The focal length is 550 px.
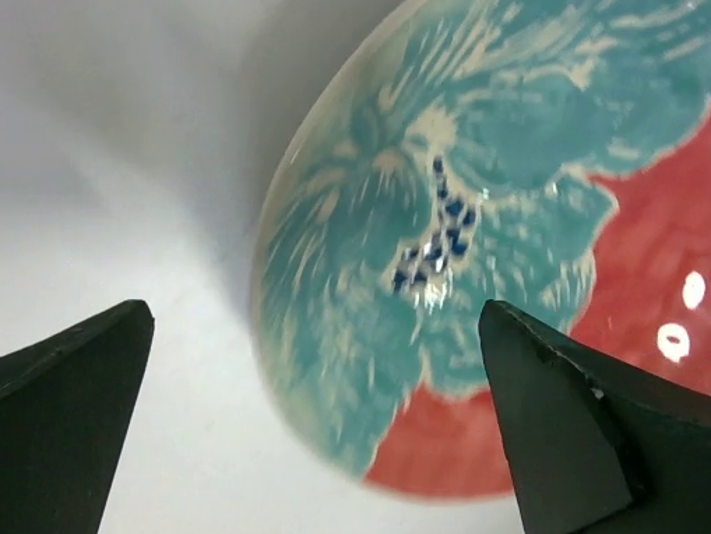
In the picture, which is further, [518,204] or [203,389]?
[203,389]

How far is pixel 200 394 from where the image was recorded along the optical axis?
0.219 metres

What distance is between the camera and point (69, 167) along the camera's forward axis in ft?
0.529

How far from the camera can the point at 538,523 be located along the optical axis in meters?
0.111

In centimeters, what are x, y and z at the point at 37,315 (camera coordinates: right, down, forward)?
(-11.0, 1.7, 18.4)

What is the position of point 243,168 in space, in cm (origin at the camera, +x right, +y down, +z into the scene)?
(-3.6, -3.2, 17.4)

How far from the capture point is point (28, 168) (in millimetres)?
159

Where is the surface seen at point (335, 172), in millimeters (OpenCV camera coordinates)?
(-6, -26, 151)

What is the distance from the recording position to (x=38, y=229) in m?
0.169

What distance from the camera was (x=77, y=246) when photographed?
0.573 ft

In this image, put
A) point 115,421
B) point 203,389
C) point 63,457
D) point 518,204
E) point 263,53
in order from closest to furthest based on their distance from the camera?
point 63,457
point 115,421
point 263,53
point 518,204
point 203,389

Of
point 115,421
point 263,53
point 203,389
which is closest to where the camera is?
point 115,421

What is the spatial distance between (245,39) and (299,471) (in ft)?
0.625

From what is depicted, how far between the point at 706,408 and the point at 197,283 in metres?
0.156

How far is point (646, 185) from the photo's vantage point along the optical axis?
0.191m

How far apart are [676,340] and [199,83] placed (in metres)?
0.208

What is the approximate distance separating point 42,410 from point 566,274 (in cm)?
17.2

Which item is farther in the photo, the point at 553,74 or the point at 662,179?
the point at 662,179

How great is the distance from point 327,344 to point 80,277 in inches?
3.42

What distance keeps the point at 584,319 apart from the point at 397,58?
0.430 ft

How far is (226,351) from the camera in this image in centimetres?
21.0

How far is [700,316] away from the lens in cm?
22.4

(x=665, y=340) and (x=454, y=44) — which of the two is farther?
(x=665, y=340)
